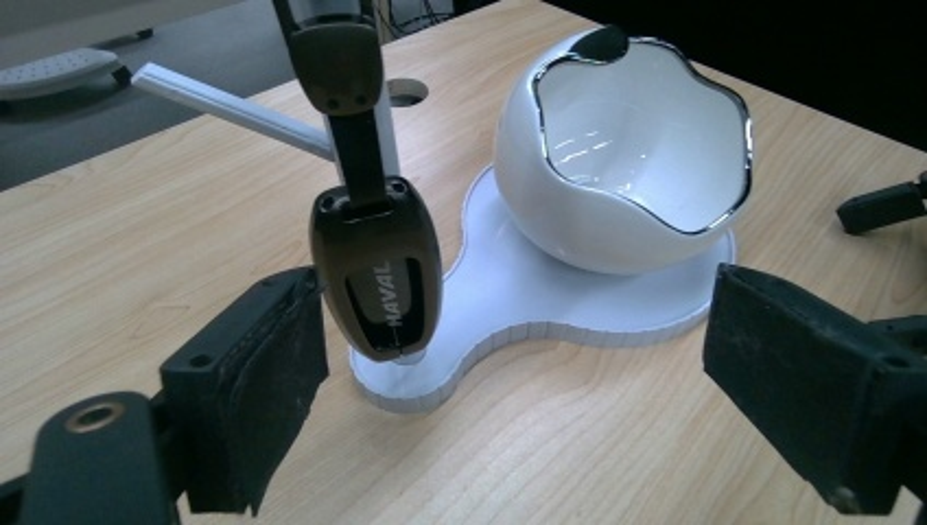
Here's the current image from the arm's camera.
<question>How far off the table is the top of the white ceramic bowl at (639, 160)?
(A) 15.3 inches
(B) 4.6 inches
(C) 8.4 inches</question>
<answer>B</answer>
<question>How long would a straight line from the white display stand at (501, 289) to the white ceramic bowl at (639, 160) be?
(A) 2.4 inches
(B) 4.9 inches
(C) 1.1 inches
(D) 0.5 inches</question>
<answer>B</answer>
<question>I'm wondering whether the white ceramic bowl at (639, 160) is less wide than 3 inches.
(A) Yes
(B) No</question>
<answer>B</answer>
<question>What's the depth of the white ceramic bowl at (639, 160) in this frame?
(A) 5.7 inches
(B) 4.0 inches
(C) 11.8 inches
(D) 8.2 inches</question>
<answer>C</answer>
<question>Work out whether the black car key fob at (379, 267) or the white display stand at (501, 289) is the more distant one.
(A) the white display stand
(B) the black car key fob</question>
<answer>A</answer>
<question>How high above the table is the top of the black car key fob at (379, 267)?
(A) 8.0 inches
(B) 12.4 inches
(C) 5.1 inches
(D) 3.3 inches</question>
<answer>C</answer>
